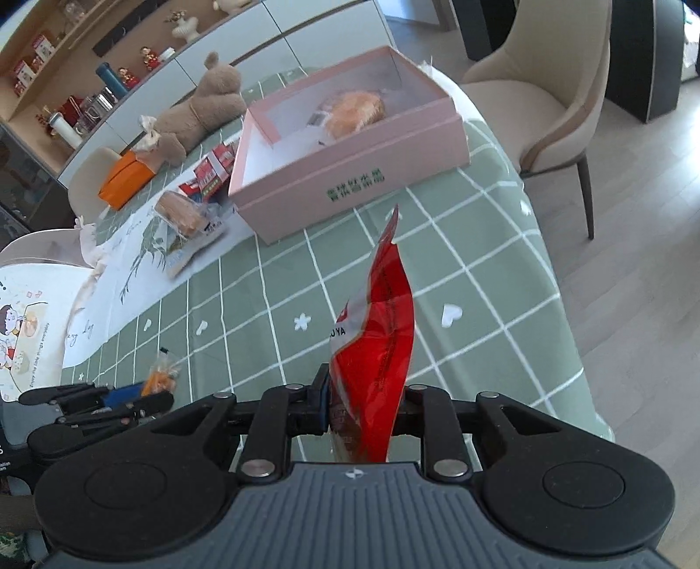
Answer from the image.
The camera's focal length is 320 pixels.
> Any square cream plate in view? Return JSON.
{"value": false}
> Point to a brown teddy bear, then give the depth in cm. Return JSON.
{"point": [206, 110], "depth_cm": 50.5}
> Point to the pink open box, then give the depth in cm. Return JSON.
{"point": [350, 171], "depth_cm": 24.8}
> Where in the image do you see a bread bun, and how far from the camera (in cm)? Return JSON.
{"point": [355, 112], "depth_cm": 31.4}
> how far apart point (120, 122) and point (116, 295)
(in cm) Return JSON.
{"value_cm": 119.2}
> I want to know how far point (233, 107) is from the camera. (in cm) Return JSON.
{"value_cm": 52.0}
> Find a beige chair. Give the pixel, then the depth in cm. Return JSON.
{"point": [551, 88], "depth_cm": 71.0}
